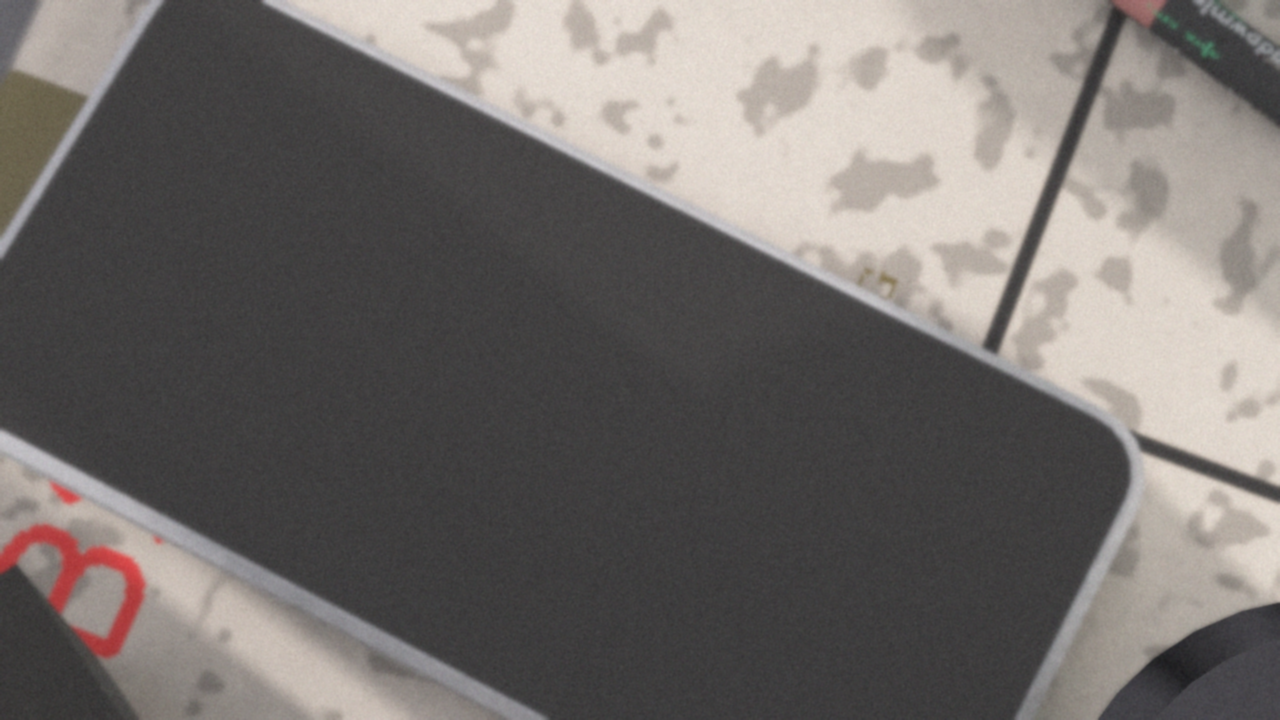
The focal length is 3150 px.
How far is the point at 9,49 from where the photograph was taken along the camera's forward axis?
1403mm

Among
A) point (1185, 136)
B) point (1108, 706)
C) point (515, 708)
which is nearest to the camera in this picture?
point (1108, 706)

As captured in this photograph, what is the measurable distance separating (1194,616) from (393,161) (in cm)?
12.4

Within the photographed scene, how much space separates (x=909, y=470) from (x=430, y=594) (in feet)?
0.213

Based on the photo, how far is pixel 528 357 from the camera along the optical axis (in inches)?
16.53

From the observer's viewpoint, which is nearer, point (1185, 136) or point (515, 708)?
point (515, 708)

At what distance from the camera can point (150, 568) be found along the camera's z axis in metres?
0.420

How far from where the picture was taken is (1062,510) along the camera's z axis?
41.3cm

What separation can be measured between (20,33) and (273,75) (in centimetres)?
100.5

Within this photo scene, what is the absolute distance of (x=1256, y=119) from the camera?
43.8 centimetres

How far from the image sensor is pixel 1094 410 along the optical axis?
418mm

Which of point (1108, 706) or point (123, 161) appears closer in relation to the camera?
point (1108, 706)

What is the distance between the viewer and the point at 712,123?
43.8 centimetres

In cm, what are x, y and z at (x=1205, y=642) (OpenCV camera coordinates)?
(5.1, 2.5, 28.3)

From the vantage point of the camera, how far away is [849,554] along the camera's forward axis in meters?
0.412

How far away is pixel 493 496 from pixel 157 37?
80 millimetres

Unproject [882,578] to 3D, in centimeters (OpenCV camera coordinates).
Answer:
(3.2, 2.8, 41.1)

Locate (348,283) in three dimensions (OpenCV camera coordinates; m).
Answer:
(-0.039, -0.010, 0.423)

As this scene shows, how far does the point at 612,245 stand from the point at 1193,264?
8.0cm

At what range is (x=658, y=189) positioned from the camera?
42.8 centimetres

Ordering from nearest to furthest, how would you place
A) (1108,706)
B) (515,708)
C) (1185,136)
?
1. (1108,706)
2. (515,708)
3. (1185,136)
